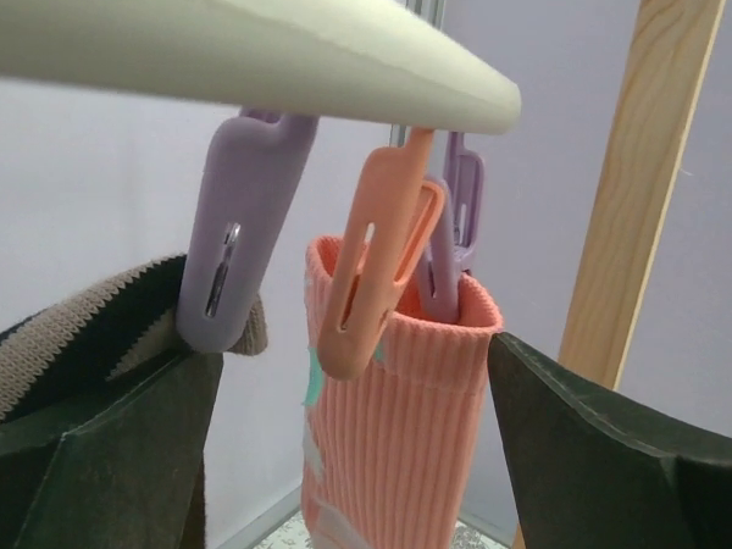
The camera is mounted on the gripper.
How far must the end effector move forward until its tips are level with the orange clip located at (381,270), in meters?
0.007 meters

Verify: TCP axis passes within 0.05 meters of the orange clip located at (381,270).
yes

